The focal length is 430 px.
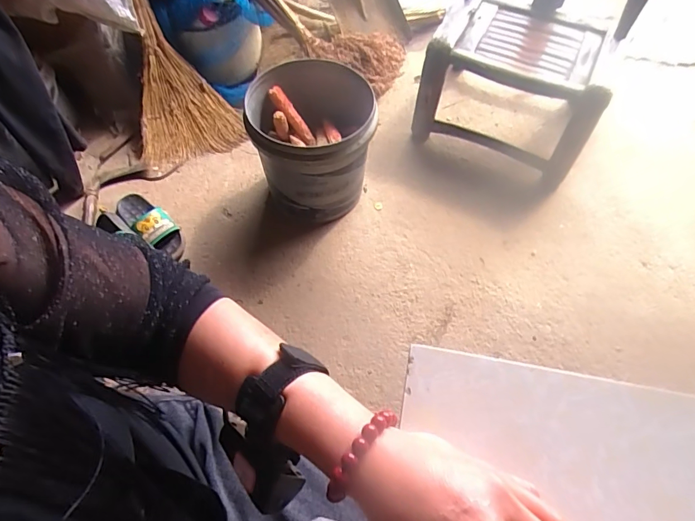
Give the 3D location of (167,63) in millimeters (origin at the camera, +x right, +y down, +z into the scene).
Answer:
(-444, -487, 1070)

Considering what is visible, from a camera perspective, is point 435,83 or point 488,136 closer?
point 435,83

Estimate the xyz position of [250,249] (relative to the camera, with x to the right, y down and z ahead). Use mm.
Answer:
(-228, -27, 1023)

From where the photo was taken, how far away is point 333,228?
1032mm

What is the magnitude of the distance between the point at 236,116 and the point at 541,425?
107.1 centimetres

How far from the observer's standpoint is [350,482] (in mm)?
246

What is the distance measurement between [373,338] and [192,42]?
85.0 centimetres

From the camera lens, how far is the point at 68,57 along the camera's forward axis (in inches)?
41.93

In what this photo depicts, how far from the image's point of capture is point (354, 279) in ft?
3.185

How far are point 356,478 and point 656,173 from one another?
124.3cm

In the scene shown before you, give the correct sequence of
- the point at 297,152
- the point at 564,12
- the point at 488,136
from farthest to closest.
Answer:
the point at 488,136, the point at 564,12, the point at 297,152

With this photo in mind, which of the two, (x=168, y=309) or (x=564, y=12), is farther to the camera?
(x=564, y=12)

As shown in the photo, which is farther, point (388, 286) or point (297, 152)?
point (388, 286)

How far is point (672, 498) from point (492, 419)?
117mm

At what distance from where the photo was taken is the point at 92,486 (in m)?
0.220

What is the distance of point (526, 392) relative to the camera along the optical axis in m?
0.308

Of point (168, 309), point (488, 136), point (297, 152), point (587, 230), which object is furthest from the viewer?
point (488, 136)

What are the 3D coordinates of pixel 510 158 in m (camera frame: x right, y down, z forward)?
(0.427, -0.268, 1.133)

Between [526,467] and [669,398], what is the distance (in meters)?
0.115

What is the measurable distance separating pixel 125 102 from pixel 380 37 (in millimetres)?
714

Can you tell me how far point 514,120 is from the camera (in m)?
1.192

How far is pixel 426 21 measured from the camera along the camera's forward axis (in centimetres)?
139.0

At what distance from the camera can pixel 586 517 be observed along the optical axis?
271mm
